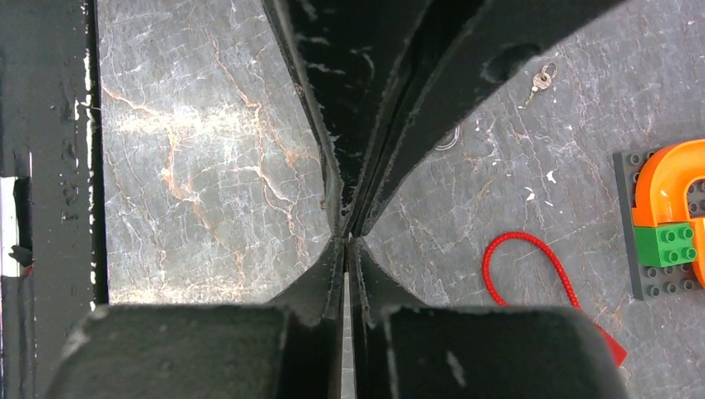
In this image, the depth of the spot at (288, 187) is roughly 27 cm.
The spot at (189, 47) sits 27 cm from the camera.
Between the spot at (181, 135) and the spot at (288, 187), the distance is 9 cm.
